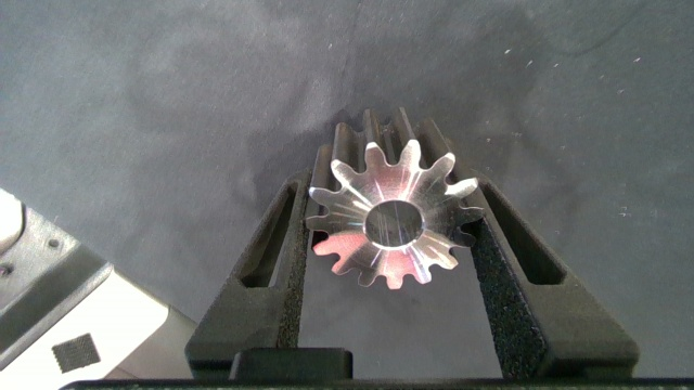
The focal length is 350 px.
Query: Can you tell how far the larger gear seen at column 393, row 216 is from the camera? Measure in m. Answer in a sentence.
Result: From the viewpoint of this photo, the larger gear seen at column 393, row 216 is 0.100 m away.
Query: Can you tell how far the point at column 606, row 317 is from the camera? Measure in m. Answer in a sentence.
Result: From the viewpoint of this photo, the point at column 606, row 317 is 0.067 m away.
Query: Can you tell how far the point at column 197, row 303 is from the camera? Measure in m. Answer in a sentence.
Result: From the viewpoint of this photo, the point at column 197, row 303 is 0.202 m away.
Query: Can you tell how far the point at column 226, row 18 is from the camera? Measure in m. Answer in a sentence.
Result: From the viewpoint of this photo, the point at column 226, row 18 is 0.121 m away.
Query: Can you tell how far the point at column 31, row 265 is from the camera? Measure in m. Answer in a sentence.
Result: From the viewpoint of this photo, the point at column 31, row 265 is 0.250 m away.
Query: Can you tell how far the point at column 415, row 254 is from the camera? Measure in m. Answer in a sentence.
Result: From the viewpoint of this photo, the point at column 415, row 254 is 0.102 m away.
